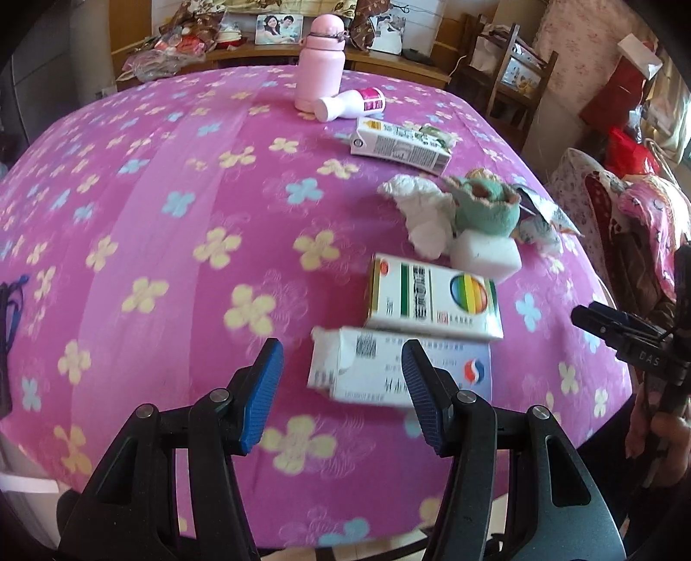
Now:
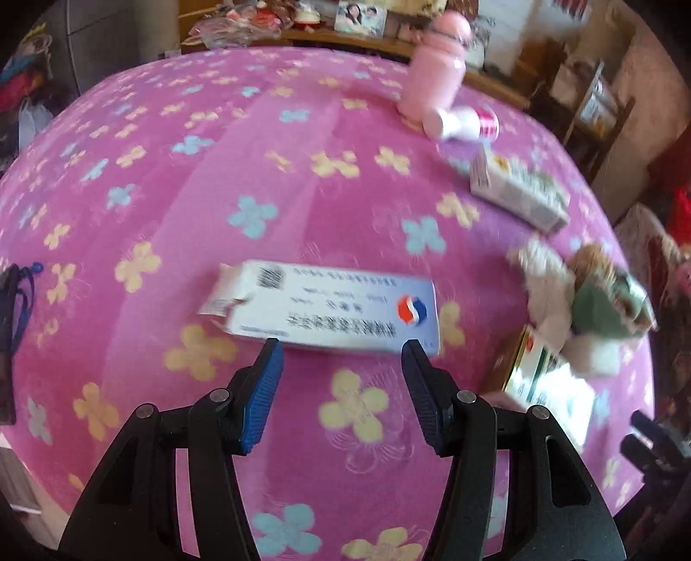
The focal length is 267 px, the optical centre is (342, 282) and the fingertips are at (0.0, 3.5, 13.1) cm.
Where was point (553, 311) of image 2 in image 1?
[423, 221]
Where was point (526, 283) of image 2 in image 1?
[397, 206]
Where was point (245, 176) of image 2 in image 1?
[172, 180]
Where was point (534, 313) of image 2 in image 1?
[409, 228]
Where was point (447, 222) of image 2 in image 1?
[326, 179]
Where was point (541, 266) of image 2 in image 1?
[408, 189]
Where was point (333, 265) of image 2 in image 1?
[232, 221]
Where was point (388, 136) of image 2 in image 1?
[283, 129]
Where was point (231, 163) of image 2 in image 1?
[162, 173]
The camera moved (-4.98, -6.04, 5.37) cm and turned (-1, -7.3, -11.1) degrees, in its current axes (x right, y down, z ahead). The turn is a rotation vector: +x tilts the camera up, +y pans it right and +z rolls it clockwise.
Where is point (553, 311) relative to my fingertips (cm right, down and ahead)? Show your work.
Same point in image 1: (423, 221)
Lens distortion: too large to triangulate
Depth ~ 14.9 cm
Right of the camera ~ 15.4 cm
Down from the camera ~ 2.2 cm
From the fingertips = (right, down, depth) - fingertips = (15.4, 2.2, 14.9) - (0.0, 3.5, 13.1) = (15.4, -1.3, 1.8) cm
Between the fingers? no
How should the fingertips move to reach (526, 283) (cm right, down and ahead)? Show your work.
Same point in image 1: (397, 206)
Lens distortion: too large to triangulate
Depth ~ 17.4 cm
Right of the camera ~ 14.6 cm
Down from the camera ~ 0.1 cm
From the fingertips = (right, down, depth) - fingertips = (14.6, 0.1, 17.4) - (0.0, 3.5, 13.1) = (14.6, -3.4, 4.3) cm
Between the fingers? no
